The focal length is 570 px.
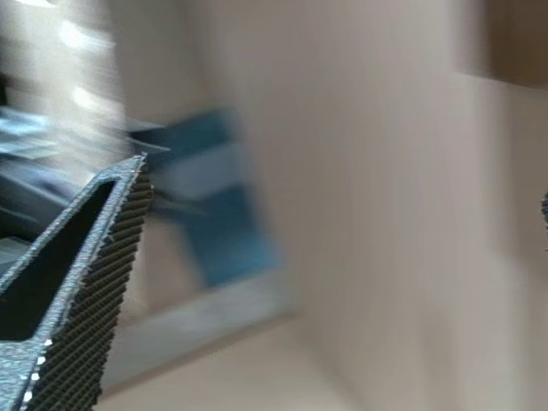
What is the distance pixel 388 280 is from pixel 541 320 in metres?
0.316

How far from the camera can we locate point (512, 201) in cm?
45.1

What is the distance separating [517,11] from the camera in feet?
1.121

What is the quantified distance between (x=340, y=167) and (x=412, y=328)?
0.238 metres

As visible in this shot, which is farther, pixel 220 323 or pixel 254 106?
pixel 220 323

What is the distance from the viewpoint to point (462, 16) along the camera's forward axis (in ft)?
1.378

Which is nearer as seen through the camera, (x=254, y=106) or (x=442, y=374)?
(x=442, y=374)

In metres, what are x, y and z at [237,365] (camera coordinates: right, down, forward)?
(-0.088, 0.392, 1.400)

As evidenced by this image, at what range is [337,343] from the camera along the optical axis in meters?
1.198

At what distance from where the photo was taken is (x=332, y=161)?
2.662ft

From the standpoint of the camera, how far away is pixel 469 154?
1.592ft

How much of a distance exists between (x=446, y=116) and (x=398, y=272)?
0.286 metres

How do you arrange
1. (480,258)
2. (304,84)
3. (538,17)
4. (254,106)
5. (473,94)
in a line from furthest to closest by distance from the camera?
(254,106)
(304,84)
(480,258)
(473,94)
(538,17)

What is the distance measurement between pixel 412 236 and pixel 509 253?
6.99 inches

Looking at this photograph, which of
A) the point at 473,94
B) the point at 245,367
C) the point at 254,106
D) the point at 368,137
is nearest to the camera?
the point at 473,94

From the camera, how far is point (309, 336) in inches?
55.41

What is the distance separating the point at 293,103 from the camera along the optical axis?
2.875 feet

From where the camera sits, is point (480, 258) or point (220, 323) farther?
point (220, 323)

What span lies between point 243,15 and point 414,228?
49.1cm

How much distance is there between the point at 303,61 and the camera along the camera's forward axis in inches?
30.42

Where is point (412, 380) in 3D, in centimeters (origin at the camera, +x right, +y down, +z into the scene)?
(20.3, 25.6, 82.3)

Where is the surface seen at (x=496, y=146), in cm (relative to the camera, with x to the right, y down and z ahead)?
(17.5, -4.6, 44.2)

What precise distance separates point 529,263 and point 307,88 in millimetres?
430
